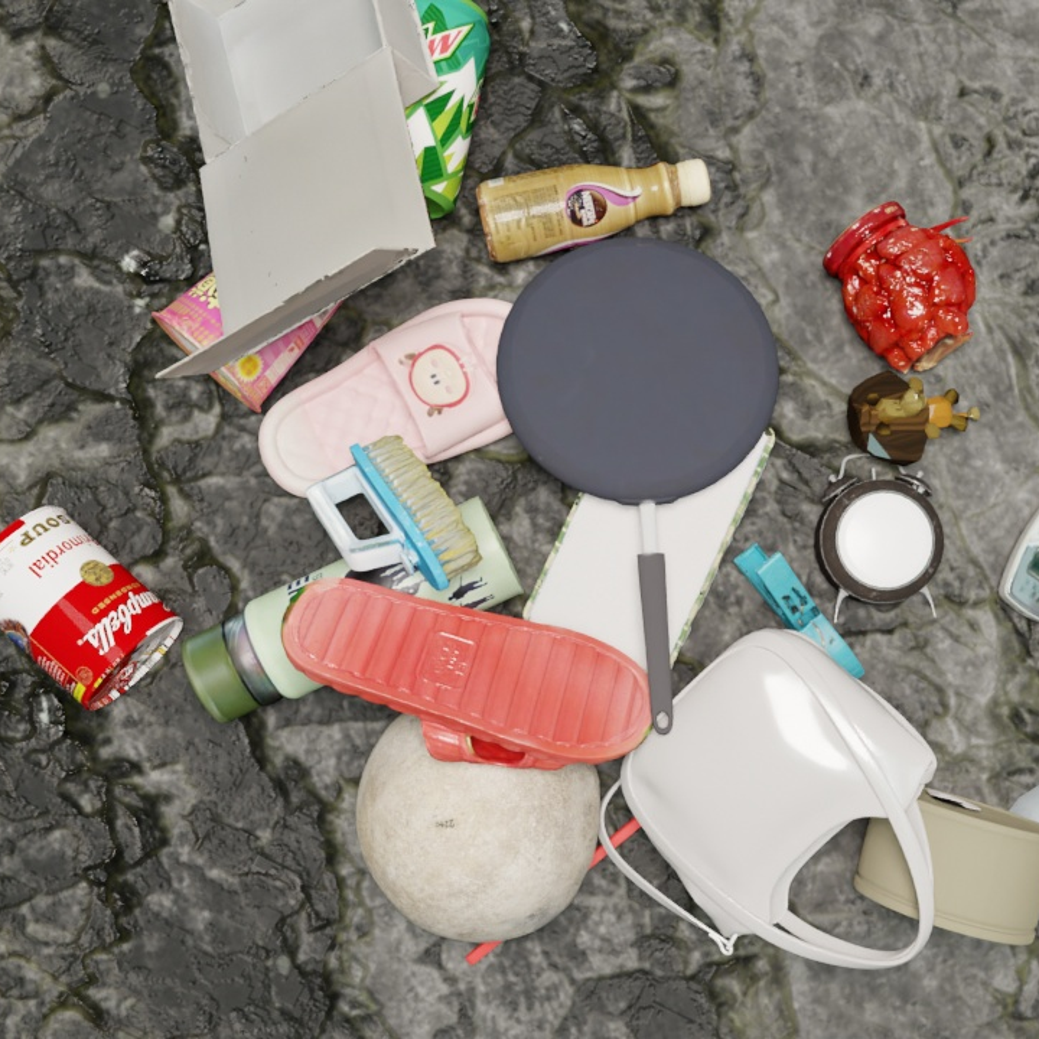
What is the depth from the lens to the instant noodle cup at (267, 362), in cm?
93.1
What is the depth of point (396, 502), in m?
0.840
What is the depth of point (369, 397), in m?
0.916
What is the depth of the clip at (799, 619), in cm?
93.4
